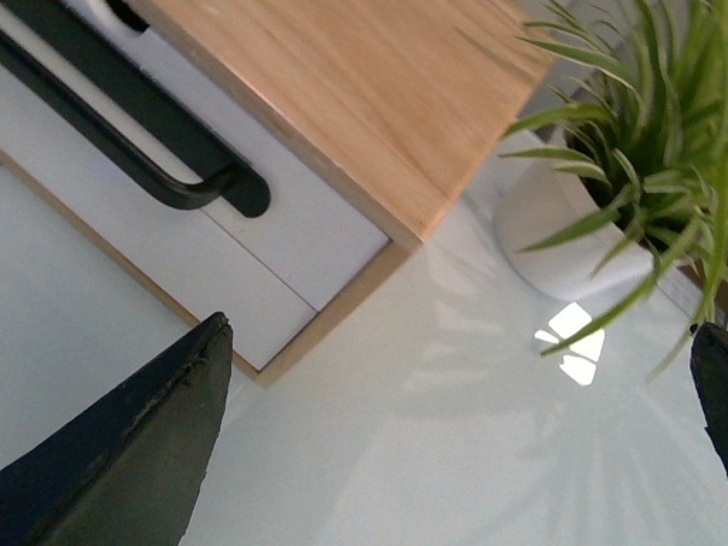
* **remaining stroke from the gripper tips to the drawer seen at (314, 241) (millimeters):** 150
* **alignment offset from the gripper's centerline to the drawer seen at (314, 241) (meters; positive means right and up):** -0.058, -0.077
